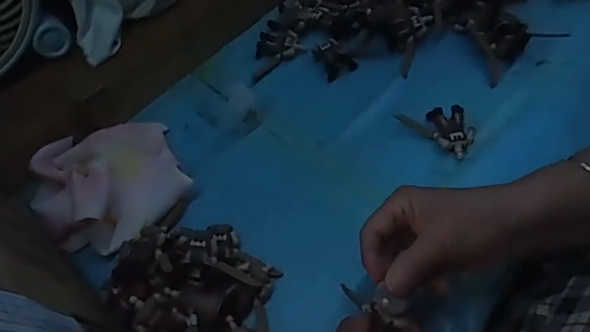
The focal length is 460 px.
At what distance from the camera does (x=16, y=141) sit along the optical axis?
48.9 cm

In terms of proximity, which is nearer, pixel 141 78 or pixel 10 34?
pixel 10 34

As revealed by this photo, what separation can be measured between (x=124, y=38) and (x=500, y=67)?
0.43 meters

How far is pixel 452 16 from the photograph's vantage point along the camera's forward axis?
1.838 feet

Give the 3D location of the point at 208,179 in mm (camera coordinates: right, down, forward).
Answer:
(-90, 14, 477)

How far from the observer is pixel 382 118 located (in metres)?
0.51

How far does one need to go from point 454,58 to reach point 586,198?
9.67 inches

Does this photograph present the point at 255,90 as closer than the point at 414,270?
No

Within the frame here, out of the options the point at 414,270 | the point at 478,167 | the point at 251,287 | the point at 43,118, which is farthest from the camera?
the point at 43,118

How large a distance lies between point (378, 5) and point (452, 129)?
20.5 cm

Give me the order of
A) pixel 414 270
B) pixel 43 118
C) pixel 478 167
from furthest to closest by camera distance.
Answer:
pixel 43 118
pixel 478 167
pixel 414 270

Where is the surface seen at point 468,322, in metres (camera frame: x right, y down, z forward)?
(0.149, 0.135, 0.394)

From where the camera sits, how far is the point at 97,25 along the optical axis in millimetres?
504

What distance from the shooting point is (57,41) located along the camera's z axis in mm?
499

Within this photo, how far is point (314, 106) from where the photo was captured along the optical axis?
52.1cm

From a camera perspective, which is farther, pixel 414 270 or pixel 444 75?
pixel 444 75

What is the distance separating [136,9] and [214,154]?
0.19m

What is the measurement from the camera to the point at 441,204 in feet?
1.10

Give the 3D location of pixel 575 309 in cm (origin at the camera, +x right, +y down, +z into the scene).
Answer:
(18.1, 9.2, 29.5)

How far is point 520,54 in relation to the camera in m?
0.53

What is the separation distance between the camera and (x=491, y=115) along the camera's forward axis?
49.0cm

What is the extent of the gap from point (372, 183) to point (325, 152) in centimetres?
6.1

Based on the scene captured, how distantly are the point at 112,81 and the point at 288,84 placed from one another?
20.5cm
